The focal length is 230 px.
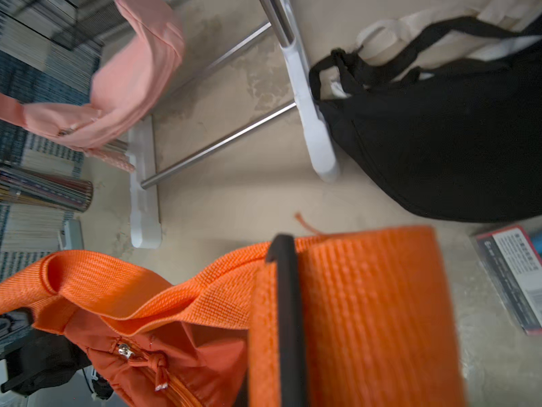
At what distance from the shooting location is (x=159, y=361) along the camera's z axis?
253 millimetres

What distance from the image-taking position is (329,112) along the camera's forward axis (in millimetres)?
310

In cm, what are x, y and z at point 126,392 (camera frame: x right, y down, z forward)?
(-15.9, 19.5, 25.7)

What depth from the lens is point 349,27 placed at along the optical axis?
362mm

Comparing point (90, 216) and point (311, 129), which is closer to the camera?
point (311, 129)

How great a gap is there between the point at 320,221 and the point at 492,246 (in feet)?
0.626

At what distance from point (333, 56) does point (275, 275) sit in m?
0.336

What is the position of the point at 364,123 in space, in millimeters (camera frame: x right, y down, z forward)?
(121, -96, 291)

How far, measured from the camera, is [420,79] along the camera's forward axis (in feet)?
0.889

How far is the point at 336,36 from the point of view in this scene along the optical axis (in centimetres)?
37.1

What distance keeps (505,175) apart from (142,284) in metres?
0.380

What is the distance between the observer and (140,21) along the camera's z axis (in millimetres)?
273

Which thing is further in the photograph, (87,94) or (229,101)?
(87,94)

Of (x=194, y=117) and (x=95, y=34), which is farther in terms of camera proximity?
(x=95, y=34)

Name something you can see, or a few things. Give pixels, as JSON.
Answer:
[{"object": "strap", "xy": [369, 310]}]

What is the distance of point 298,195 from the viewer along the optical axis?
14.31 inches

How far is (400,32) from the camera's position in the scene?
0.313 meters

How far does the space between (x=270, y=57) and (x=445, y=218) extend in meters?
0.376
